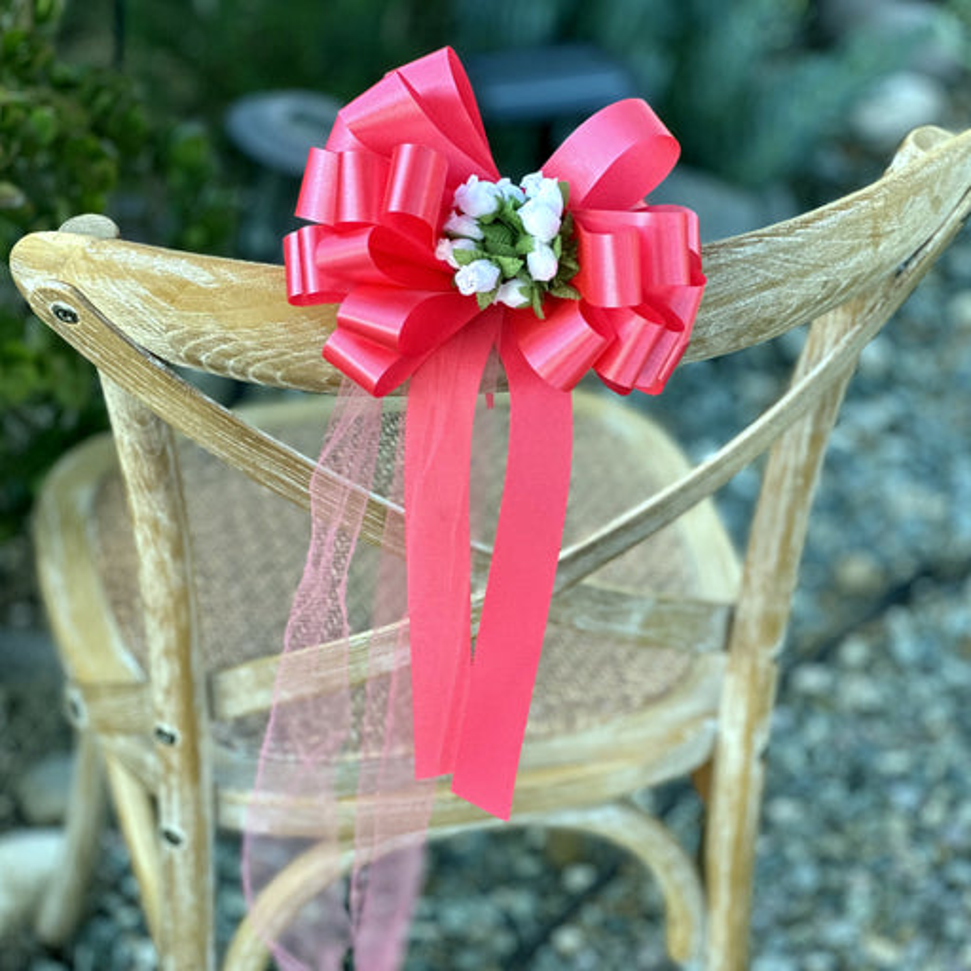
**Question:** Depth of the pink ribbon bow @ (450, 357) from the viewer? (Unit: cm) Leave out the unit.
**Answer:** 92.2

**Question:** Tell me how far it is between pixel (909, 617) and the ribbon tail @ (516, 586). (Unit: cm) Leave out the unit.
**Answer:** 107.5

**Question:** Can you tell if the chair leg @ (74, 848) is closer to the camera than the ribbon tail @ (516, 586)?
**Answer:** no

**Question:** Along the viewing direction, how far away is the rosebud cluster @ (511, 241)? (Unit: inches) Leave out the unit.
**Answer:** 34.6

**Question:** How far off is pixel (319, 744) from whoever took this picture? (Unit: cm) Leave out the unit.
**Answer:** 111.4

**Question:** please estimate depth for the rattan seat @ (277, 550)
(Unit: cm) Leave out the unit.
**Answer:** 128.7

